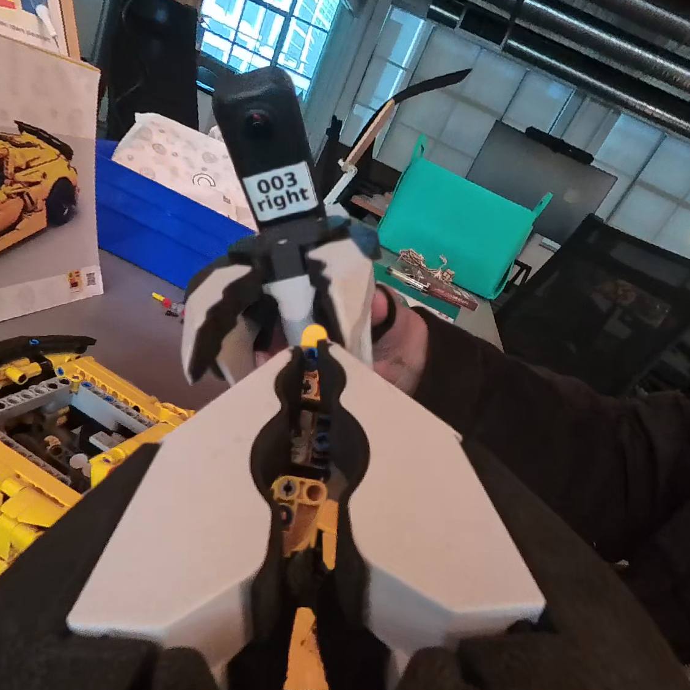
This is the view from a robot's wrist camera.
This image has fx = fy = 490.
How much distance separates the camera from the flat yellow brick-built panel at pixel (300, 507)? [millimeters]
137 mm
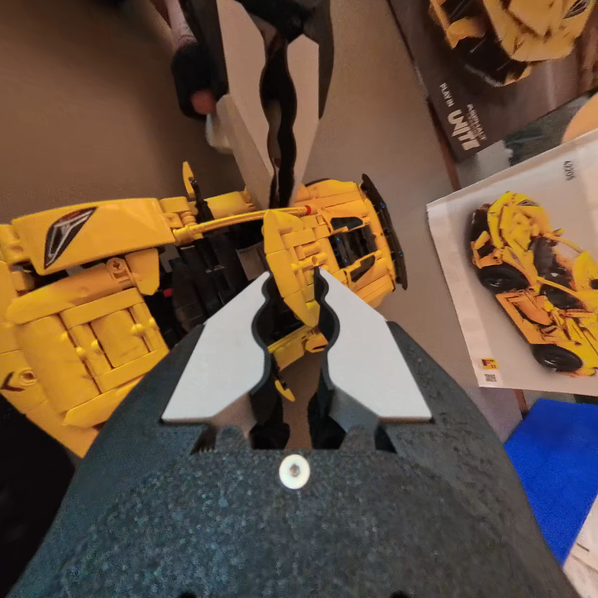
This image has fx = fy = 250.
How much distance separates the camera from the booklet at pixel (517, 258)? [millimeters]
282 mm
